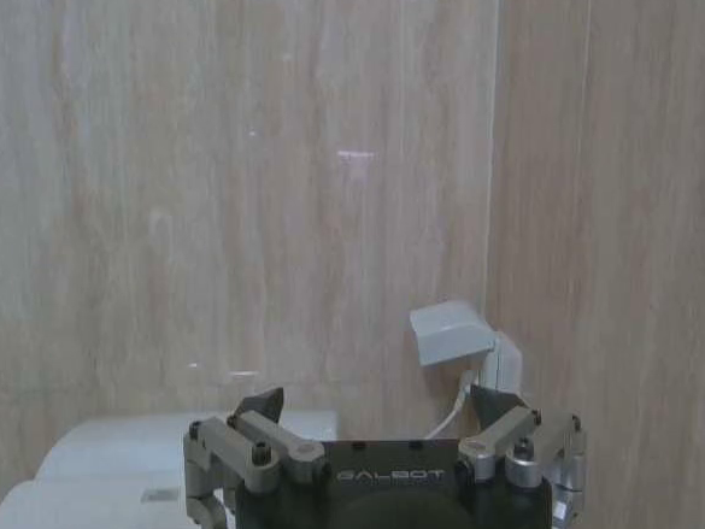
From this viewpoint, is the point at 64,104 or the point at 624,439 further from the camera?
the point at 64,104

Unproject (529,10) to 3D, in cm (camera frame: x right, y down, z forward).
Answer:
(26.1, -28.1, 57.7)

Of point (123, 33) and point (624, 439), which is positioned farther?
point (123, 33)

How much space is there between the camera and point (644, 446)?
0.358 metres

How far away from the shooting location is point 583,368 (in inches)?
17.54

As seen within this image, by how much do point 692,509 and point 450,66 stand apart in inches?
21.66

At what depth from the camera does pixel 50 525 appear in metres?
0.446

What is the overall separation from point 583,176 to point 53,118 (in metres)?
0.792

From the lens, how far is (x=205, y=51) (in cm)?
65.0

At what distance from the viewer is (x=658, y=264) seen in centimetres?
34.9

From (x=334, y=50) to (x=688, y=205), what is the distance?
1.680ft

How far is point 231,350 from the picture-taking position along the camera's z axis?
704 mm

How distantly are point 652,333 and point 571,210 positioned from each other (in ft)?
0.512

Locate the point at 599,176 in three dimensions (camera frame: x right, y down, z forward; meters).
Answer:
(0.273, -0.073, 0.427)

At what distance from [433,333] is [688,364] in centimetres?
30.1

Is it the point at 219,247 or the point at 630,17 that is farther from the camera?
the point at 219,247

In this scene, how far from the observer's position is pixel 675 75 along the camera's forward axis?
338mm

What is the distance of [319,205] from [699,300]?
0.512 meters

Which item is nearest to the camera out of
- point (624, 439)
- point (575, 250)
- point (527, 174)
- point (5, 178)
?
point (624, 439)

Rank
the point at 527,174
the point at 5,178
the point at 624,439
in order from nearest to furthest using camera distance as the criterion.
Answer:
the point at 624,439, the point at 527,174, the point at 5,178

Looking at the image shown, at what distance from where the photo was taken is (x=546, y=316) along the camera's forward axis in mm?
520

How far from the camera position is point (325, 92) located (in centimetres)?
66.2

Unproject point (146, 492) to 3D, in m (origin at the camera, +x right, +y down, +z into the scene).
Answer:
(-0.253, 0.210, 0.480)
